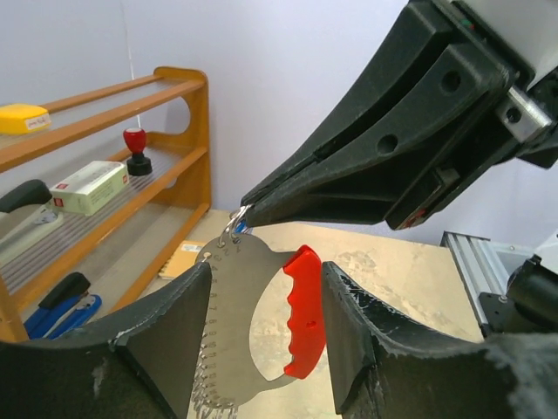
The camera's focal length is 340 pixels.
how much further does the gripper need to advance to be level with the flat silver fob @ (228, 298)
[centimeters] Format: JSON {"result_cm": 1.2}
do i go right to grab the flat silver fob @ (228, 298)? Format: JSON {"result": false}
